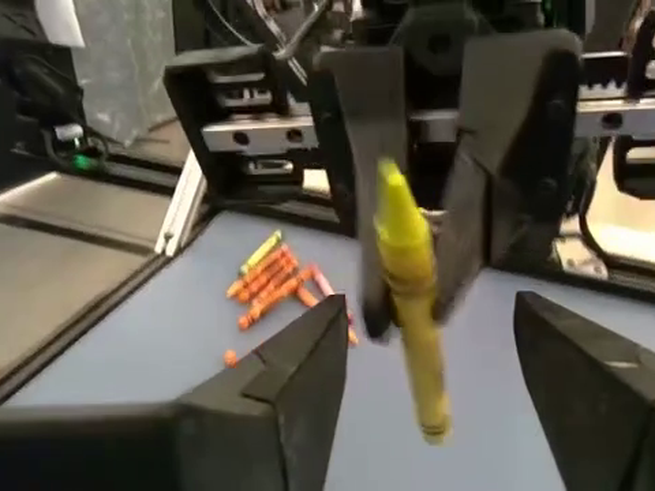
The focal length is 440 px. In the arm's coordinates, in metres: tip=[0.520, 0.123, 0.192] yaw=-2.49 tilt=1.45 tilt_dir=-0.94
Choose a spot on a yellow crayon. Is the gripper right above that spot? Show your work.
Yellow crayon: at (410, 285)
Going straight down, the gripper lands at: (428, 318)
Error right in the image ~ -0.008 m
Error up in the image ~ -0.013 m, ignoring height (the point only appears above the landing spot because of the viewpoint)
Image right, in the arm's axes = (cos(yaw), sin(yaw)) = (cos(-2.49), sin(-2.49)) = (-0.795, -0.606)
Image up, in the arm's axes = (-sin(yaw), cos(yaw)) = (0.606, -0.795)
Move = error right * image right + error up * image up = -0.008 * (-0.795, -0.606) + (-0.013) * (0.606, -0.795) = (-0.002, 0.015) m
Goal = tip + move = (0.520, 0.123) + (-0.002, 0.015) = (0.518, 0.138) m
Distance to move = sqrt((-0.002)**2 + 0.015**2) = 0.015 m
Lined up (within 0.02 m)? 0.015 < 0.02, so yes
